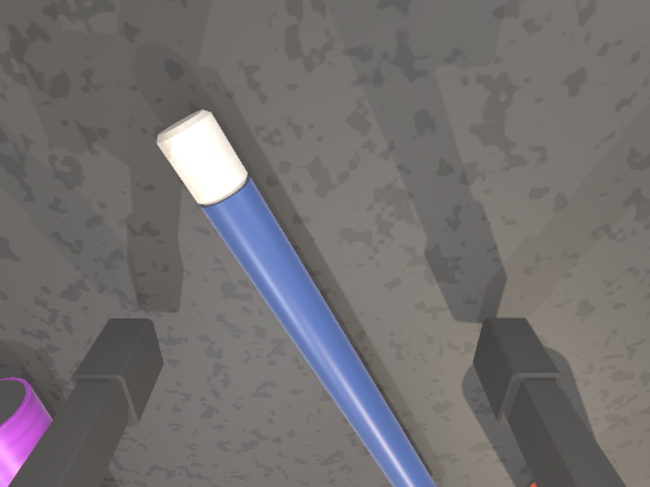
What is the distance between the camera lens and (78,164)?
0.277ft

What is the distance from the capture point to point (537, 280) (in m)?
0.09

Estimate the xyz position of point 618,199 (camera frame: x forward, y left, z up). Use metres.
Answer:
(0.084, -0.058, 0.009)

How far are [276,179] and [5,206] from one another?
5.8cm

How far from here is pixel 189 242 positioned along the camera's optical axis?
0.09 meters

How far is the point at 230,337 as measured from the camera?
10.7 centimetres

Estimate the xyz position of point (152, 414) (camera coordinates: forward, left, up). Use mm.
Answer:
(123, 50, -49)

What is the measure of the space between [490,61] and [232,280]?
0.223 feet

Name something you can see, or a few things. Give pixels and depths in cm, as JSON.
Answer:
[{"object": "pen", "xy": [287, 288], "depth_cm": 8.5}]

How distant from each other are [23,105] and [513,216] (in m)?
0.10

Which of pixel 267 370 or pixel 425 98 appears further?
pixel 267 370

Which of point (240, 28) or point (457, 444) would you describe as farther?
point (457, 444)

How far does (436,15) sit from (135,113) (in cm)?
5.5

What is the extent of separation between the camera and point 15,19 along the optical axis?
71 mm

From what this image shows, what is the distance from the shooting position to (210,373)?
11.4cm

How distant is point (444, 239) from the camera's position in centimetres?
9.0

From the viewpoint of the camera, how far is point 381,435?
108 millimetres
